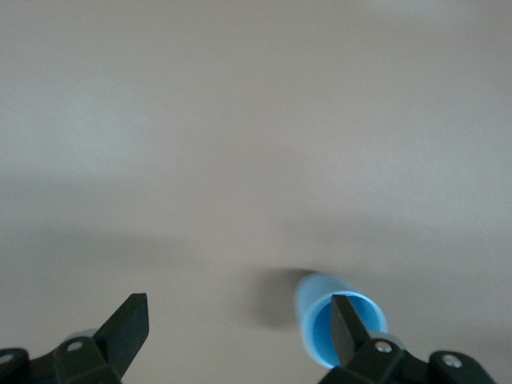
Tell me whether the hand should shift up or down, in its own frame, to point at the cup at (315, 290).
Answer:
down
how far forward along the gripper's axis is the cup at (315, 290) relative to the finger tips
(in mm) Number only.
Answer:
151
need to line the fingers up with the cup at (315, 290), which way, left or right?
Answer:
right
